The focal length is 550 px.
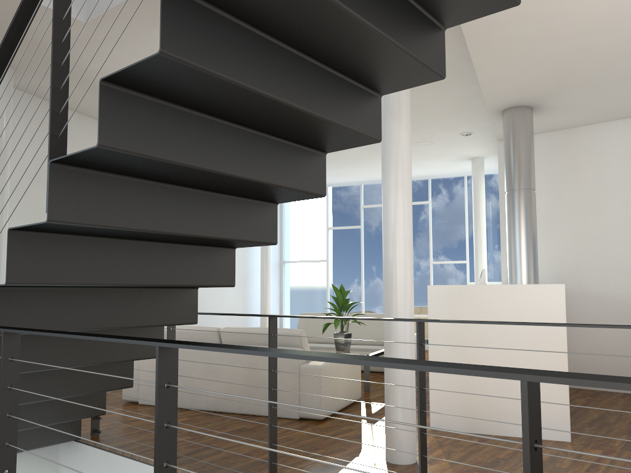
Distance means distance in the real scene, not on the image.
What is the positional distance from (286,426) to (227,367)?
2.08 feet

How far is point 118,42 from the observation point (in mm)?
3489

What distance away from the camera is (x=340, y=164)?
22.5ft

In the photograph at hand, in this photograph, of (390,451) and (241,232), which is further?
(390,451)

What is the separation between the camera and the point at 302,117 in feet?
5.37

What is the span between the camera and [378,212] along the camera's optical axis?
803cm

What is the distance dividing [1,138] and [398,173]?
2.84m

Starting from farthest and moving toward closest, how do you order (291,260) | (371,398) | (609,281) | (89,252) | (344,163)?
(291,260)
(344,163)
(609,281)
(371,398)
(89,252)

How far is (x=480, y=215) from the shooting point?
6.46 meters

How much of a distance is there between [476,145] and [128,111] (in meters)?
5.14

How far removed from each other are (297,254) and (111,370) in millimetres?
5888

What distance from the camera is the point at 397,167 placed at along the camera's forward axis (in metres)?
2.65

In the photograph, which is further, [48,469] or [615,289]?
[615,289]

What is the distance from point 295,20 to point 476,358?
233 centimetres

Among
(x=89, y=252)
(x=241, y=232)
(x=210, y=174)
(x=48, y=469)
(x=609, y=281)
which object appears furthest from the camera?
(x=609, y=281)

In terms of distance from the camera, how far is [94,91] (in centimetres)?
434

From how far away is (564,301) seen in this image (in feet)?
9.76

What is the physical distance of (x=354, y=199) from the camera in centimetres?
819

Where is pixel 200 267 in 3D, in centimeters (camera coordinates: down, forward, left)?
(7, 219, 46)

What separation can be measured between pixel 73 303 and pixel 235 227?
0.66m

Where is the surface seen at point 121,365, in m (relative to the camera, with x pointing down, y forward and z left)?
(0.57, 2.71, 0.96)

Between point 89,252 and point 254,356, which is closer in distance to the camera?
point 89,252

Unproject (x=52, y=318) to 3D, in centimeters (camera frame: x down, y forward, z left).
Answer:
(24, 196, 94)
